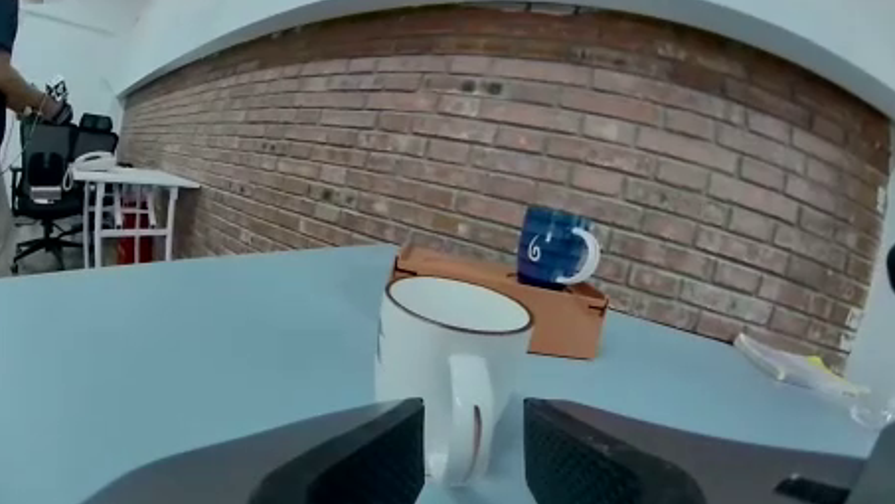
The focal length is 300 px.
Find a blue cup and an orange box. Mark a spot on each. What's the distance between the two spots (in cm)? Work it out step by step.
Blue cup: pixel (556, 244), depth ≈ 30.7 cm
Orange box: pixel (568, 325), depth ≈ 31.6 cm
Gap in the image plane ≈ 9.0 cm
Depth gap = 31.6 - 30.7 = 0.9 cm
Distance = sqrt(gap in the image plane^2 + depth gap^2) = sqrt(9.0^2 + 0.9^2) = 9.0 cm
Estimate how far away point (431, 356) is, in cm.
11.6
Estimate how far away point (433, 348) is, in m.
0.116
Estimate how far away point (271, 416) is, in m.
0.146
